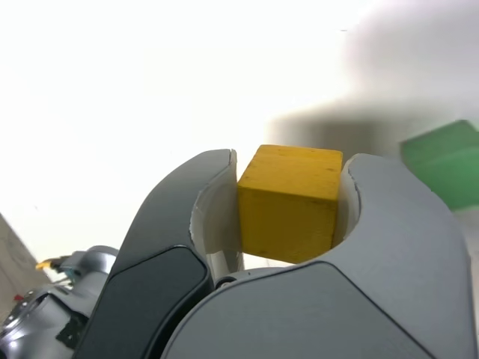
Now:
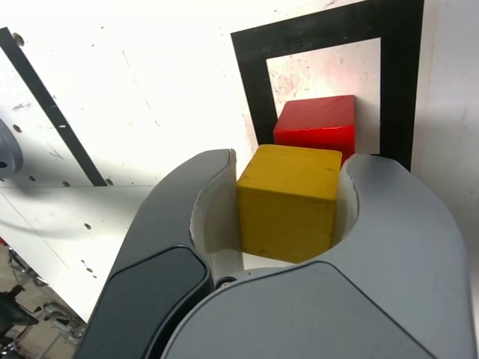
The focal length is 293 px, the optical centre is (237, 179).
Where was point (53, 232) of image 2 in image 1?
hidden
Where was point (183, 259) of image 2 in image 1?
on the gripper
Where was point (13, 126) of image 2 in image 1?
hidden
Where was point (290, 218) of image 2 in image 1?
moved
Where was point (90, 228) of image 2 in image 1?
hidden
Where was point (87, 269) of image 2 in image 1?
out of view
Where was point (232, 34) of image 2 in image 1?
hidden
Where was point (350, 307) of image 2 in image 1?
on the gripper
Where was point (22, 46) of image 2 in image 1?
hidden
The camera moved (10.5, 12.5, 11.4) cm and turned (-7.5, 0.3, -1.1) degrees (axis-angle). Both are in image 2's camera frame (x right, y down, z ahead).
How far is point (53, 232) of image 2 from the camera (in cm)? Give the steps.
In image 1: hidden, so can't triangulate
Estimated depth ~ 40.0 cm
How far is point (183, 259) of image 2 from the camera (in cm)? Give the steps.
In image 1: it moves with the camera, so can't triangulate
Estimated depth ~ 7.0 cm
